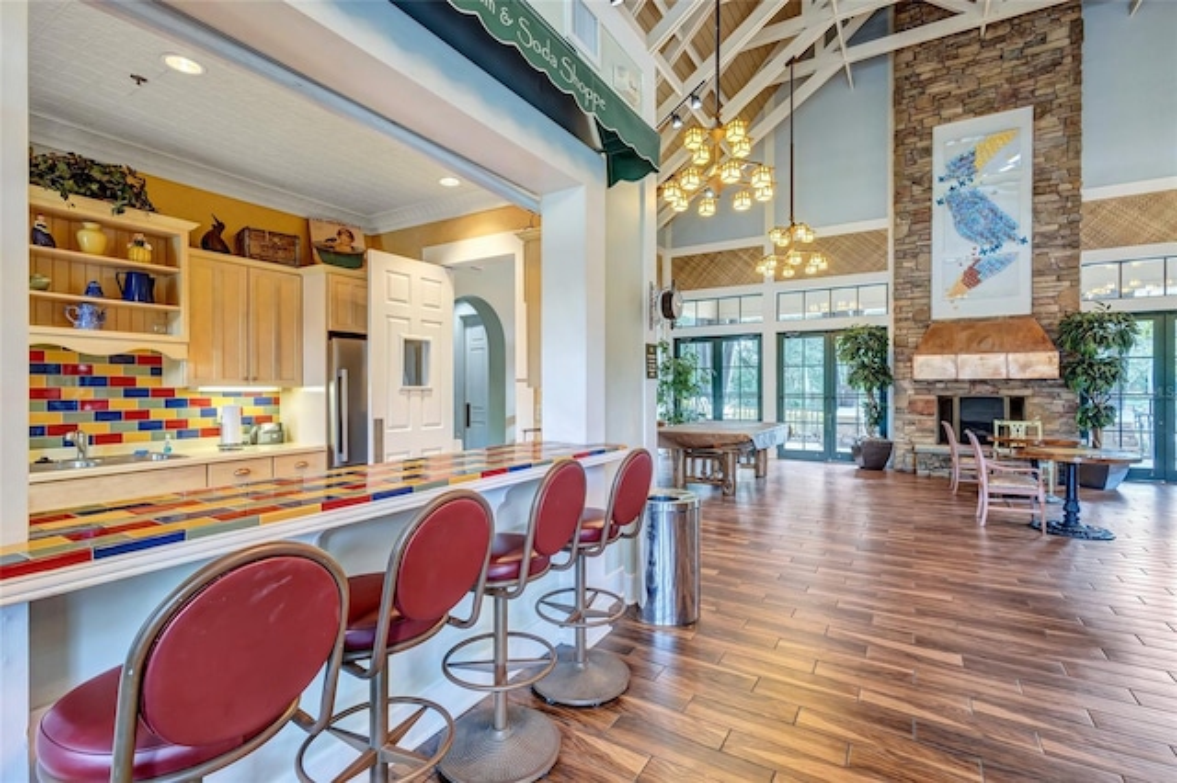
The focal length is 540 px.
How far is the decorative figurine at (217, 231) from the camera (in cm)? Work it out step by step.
Edges: (213, 214), (213, 252)
True size ≈ 27.1 cm
Size in the image = 252 - 214 = 38 px
Distance from the camera = focal length * true size / size in the image = 540 * 27.1 / 38 = 385.1 cm
